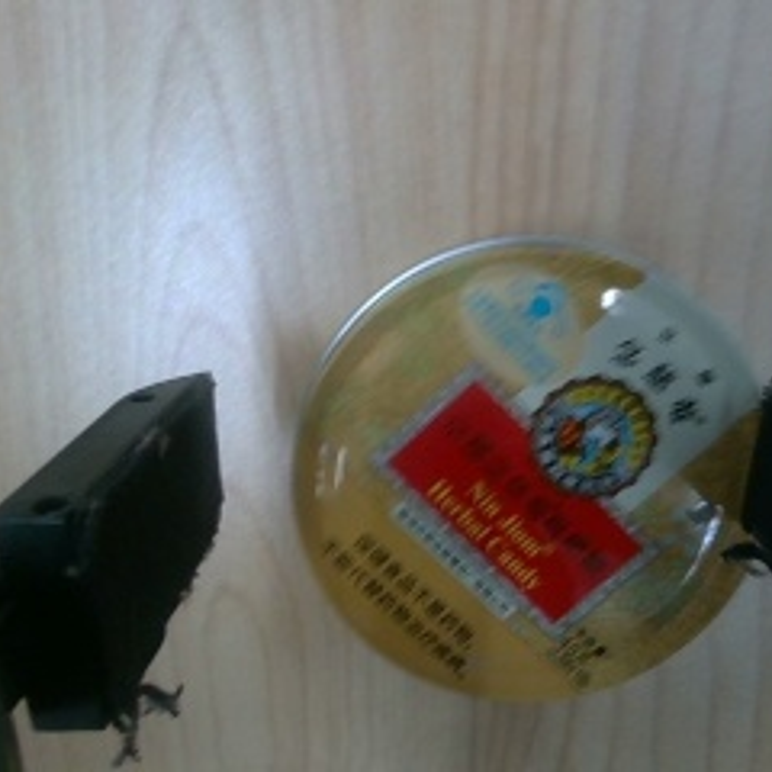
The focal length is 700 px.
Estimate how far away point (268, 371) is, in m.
0.121
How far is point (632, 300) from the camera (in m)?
0.097
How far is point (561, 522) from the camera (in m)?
0.104
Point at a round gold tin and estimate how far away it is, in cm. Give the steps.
Pixel: (529, 468)
Opposite edges: (498, 697), (547, 240)
Span in pixels = sqrt((547 - 498)^2 + (697 - 240)^2) = 460 px
True span: about 7.1 cm
Distance from the camera = focal length * true span / span in pixels = 700 * 7.1 / 460 = 10.8 cm
